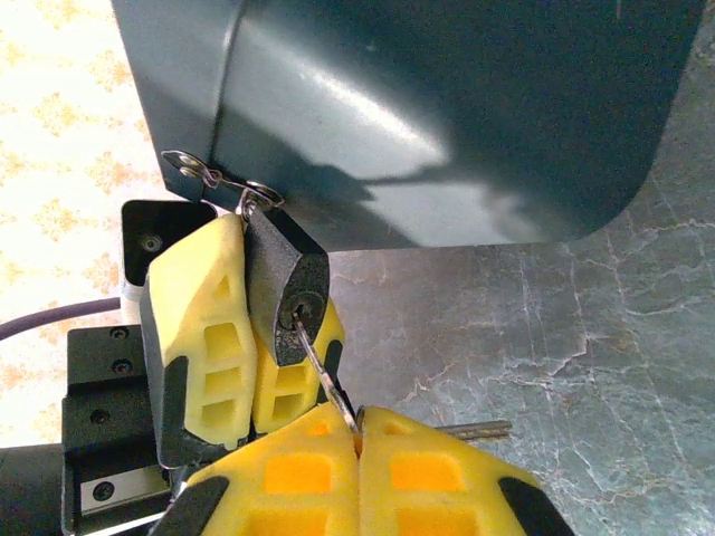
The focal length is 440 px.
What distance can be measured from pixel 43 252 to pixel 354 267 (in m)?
0.520

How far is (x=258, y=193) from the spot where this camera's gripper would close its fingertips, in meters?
0.068

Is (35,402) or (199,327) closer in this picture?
(199,327)

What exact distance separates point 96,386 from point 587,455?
0.523 feet

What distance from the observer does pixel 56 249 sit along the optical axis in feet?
1.958

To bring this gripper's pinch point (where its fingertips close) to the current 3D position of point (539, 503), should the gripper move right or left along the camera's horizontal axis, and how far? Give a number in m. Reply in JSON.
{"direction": "right", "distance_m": 0.023}

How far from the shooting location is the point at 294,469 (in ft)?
0.237

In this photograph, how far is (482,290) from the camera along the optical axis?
171 mm

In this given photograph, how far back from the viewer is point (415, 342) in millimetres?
221

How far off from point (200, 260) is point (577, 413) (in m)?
0.116

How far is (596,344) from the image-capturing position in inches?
4.84

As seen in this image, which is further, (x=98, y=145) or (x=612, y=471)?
(x=98, y=145)

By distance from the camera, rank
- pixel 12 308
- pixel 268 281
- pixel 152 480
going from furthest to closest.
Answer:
1. pixel 12 308
2. pixel 152 480
3. pixel 268 281

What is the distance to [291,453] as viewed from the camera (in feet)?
0.234

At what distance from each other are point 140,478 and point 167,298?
2.83 inches

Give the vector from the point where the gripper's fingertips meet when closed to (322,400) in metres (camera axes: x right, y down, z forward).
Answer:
(-0.013, 0.010, 0.050)

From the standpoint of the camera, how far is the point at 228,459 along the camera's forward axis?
69 mm

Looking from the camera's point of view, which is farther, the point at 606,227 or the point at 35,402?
the point at 35,402

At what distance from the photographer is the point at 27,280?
0.587 meters

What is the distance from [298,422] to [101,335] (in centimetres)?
11.7

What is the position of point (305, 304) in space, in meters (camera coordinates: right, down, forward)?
(-0.014, 0.010, 0.109)

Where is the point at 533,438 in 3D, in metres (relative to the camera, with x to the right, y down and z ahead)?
(0.057, 0.058, 0.144)

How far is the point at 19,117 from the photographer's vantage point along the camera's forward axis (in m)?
0.574

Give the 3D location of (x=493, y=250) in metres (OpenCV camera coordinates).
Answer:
(0.050, -0.005, 0.166)

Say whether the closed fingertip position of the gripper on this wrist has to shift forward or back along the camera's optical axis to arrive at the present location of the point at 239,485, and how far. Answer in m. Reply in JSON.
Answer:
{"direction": "back", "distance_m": 0.031}

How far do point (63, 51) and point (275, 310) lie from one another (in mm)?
685

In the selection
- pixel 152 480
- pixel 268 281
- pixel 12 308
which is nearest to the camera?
pixel 268 281
